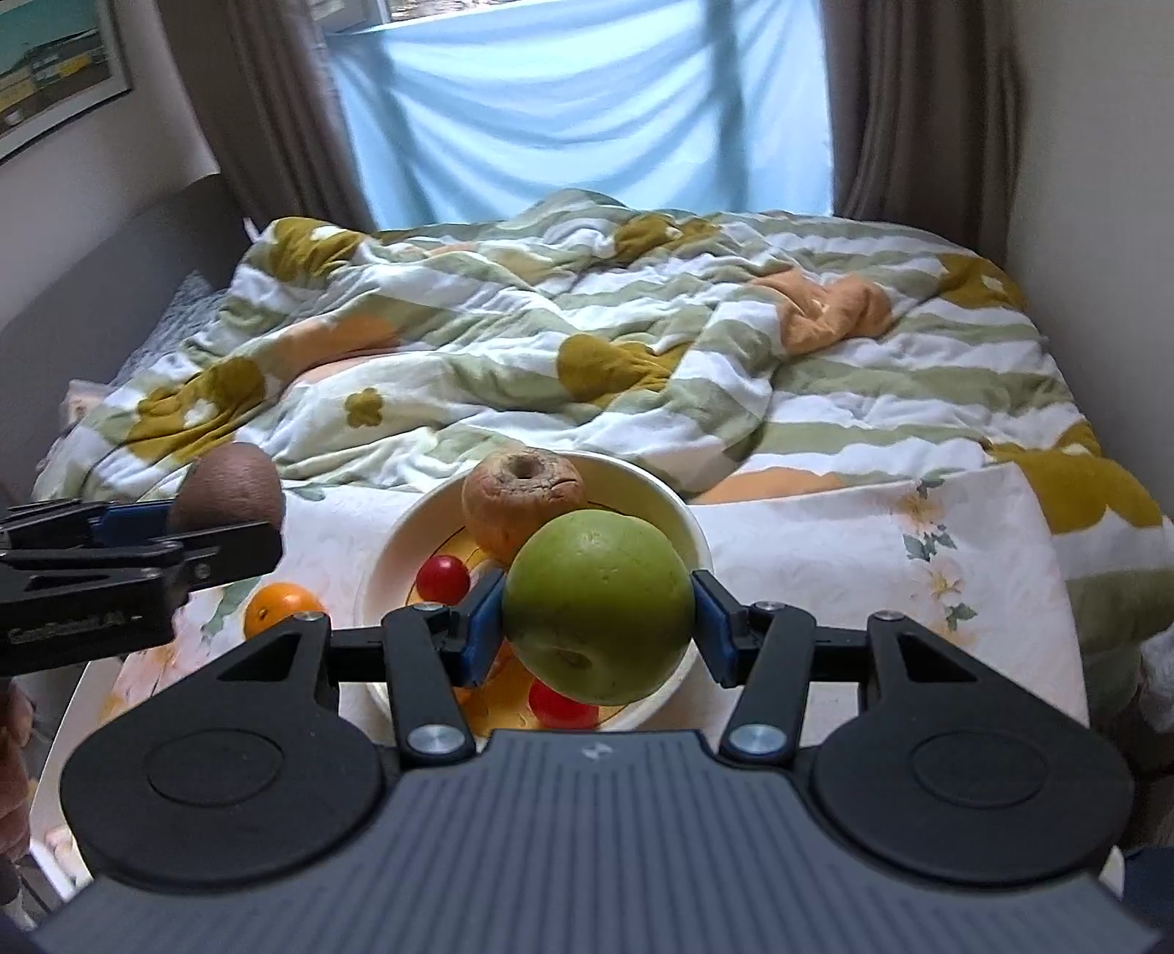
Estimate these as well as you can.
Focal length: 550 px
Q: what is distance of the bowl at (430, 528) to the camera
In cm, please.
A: The distance from the camera to the bowl at (430, 528) is 33.7 centimetres.
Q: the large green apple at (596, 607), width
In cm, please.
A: For the large green apple at (596, 607), the width is 4.3 centimetres.
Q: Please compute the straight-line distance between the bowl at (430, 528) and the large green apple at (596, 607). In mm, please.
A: The distance of the bowl at (430, 528) from the large green apple at (596, 607) is about 250 millimetres.
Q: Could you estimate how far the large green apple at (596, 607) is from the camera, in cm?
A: The z-distance from the camera to the large green apple at (596, 607) is 11.0 centimetres.
